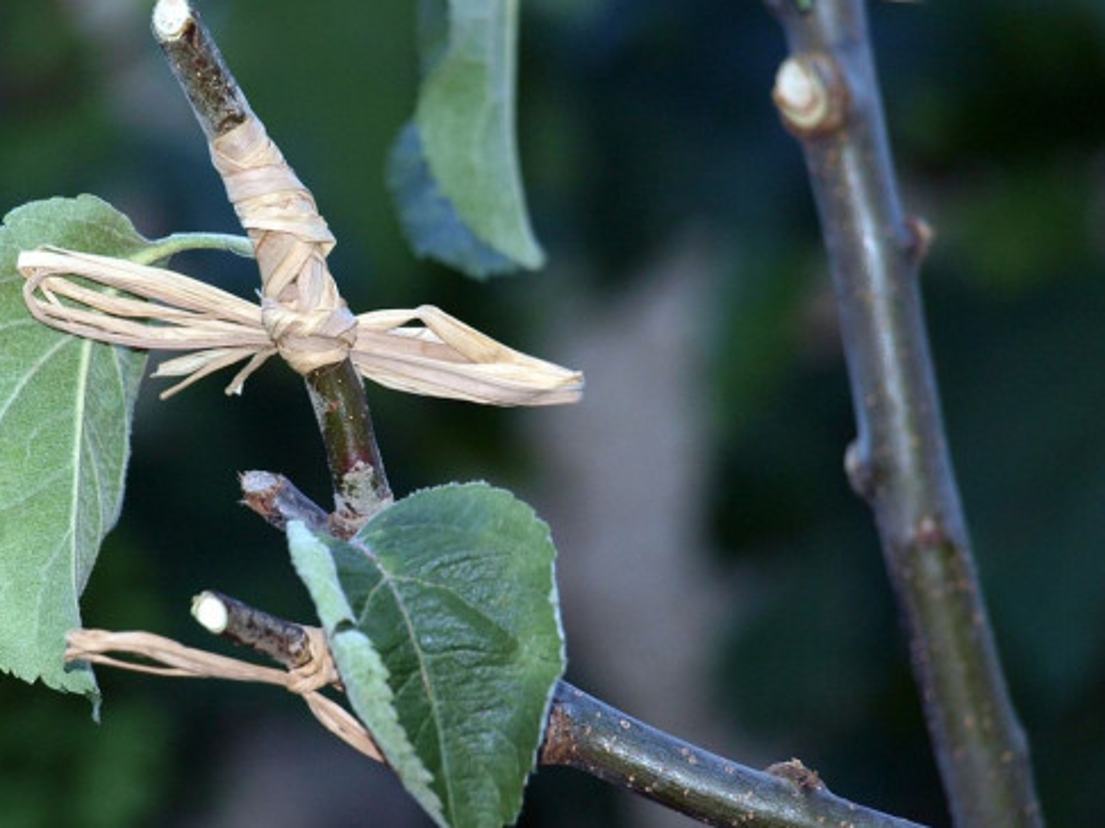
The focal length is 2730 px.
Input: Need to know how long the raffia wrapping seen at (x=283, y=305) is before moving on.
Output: Roughly 8.1 centimeters at its longest.
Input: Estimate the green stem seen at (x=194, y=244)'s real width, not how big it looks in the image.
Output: That'd be about 0.2 centimeters.
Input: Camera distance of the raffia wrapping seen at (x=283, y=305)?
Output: About 38.7 centimeters.
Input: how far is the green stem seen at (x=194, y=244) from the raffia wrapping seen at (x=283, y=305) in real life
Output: Roughly 2.5 centimeters in a straight line.
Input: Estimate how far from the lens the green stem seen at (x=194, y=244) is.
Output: Roughly 40.6 centimeters.
